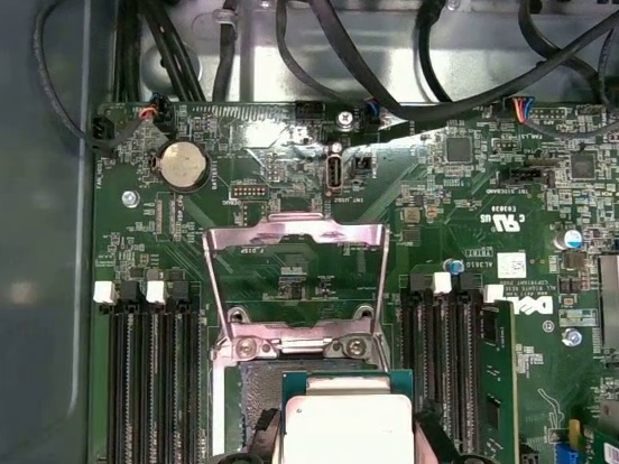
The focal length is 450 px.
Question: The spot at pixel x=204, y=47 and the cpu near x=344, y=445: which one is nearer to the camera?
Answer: The cpu near x=344, y=445.

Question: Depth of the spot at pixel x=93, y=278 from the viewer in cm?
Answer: 19.5 centimeters.

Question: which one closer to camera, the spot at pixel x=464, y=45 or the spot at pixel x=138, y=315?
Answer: The spot at pixel x=138, y=315.

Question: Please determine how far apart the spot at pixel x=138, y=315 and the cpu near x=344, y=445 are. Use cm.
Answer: 10.1 centimeters.

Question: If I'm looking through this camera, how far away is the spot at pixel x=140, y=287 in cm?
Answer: 19.1 centimeters.

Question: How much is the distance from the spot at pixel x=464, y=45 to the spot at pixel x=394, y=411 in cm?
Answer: 17.8 centimeters.

